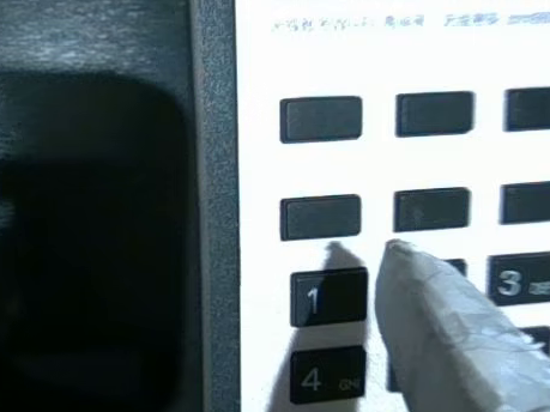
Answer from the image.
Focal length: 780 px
* **farther from lens, the spot at (548, 122) or the keys located at (327, 376):** the spot at (548, 122)
